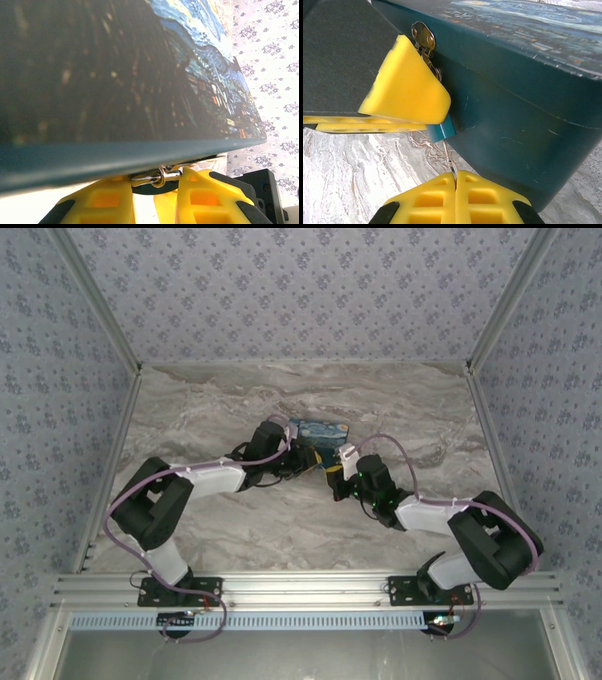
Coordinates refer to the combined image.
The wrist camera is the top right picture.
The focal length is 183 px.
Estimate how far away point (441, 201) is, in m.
0.07
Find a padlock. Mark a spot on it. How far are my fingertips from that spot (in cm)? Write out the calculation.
Where the fingertips would meet: at (455, 181), depth ≈ 9.3 cm
Padlock: at (442, 131), depth ≈ 9.8 cm
Forward = object depth − fingertip depth = 9.8 − 9.3 = 0.5 cm
Right of the fingertips ≈ -0.7 cm
Down from the fingertips ≈ -2.5 cm
Distance = √(forward² + right² + down²) = √(0.5² + (-0.7)² + (-2.5)²) = 2.6 cm
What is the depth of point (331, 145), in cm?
22.1
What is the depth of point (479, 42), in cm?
6.7
